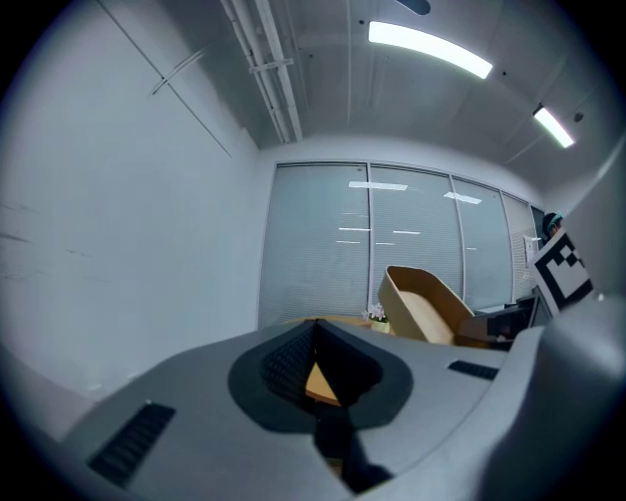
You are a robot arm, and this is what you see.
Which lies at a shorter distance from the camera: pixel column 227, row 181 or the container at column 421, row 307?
container at column 421, row 307
